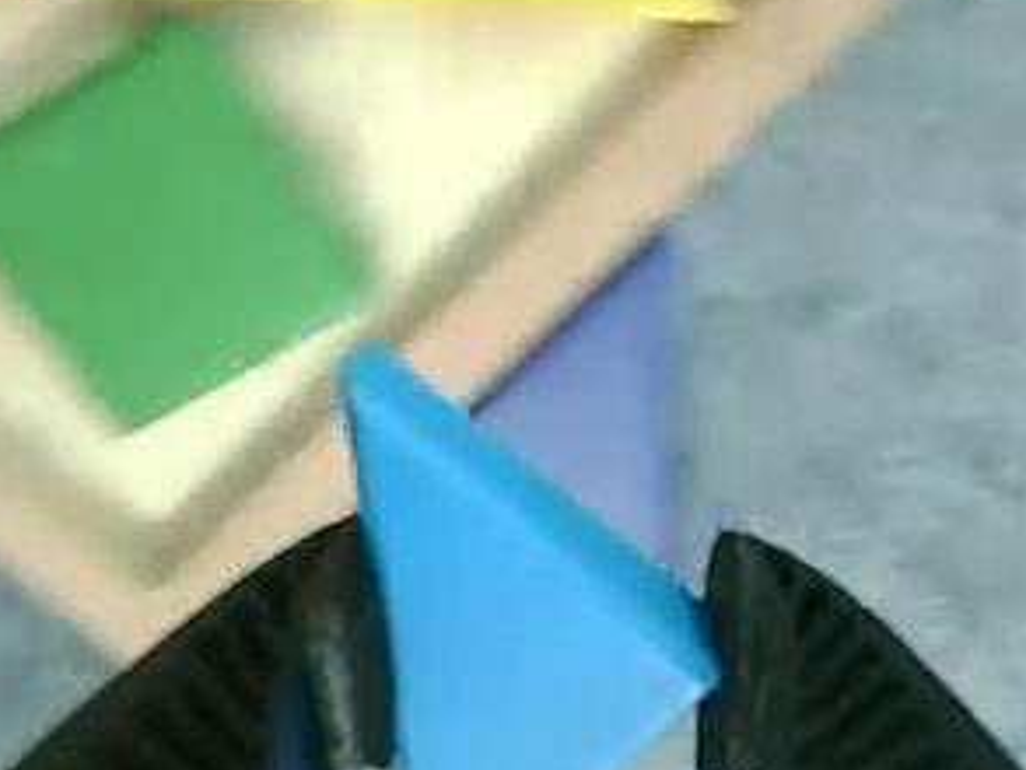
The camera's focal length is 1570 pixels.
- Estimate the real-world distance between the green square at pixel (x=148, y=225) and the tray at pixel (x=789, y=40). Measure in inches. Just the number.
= 2.7
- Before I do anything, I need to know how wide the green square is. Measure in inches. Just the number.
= 1.4
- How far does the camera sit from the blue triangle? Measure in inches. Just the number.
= 4.5
